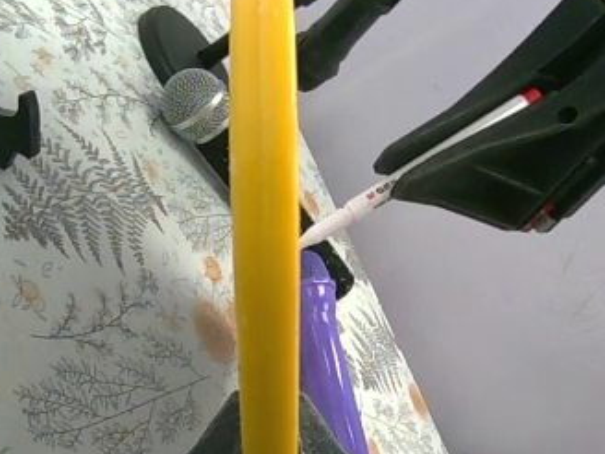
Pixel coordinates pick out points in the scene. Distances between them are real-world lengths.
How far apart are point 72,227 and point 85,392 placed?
0.320 ft

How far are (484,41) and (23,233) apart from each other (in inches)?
24.41

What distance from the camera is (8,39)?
0.43 meters

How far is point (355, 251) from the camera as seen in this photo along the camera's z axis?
0.87m

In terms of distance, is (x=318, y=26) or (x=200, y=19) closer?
(x=318, y=26)

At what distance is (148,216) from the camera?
1.524 feet

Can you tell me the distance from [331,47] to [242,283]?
601mm

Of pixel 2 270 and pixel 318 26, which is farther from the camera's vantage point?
pixel 318 26

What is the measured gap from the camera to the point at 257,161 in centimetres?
7.1

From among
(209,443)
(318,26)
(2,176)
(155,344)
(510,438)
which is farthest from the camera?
(510,438)

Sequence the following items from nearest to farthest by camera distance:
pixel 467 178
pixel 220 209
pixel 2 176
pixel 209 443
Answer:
pixel 209 443, pixel 467 178, pixel 2 176, pixel 220 209

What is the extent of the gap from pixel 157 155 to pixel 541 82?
0.27 m

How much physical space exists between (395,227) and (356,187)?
0.07 metres

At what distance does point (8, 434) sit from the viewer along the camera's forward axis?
283 millimetres

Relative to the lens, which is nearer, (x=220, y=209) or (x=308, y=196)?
(x=220, y=209)

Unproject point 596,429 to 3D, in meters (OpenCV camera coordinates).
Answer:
(0.315, 0.216, 0.760)

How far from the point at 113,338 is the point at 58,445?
0.08 meters

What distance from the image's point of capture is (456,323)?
0.82m

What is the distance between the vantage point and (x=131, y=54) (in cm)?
56.1

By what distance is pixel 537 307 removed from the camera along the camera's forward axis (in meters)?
0.79

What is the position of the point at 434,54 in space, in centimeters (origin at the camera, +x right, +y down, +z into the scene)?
(14.8, -19.2, 85.3)

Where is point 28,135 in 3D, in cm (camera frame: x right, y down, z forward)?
(-13.2, -4.4, 35.3)

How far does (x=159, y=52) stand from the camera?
0.58 metres
